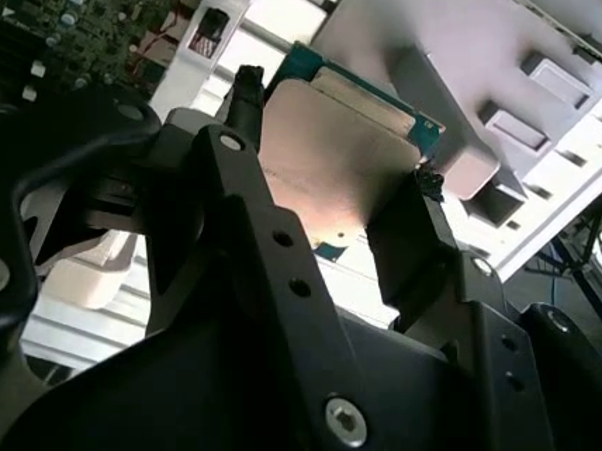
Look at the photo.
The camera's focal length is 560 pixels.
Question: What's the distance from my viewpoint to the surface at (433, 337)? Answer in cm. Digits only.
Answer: 10.8

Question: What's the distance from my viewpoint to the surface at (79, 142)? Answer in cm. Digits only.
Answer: 8.9

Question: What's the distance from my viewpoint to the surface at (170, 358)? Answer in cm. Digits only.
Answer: 6.9

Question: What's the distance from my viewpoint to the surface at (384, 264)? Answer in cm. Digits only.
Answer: 14.2

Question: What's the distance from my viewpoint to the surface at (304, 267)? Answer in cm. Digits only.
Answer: 8.4

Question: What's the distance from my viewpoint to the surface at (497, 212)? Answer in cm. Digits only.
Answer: 45.6

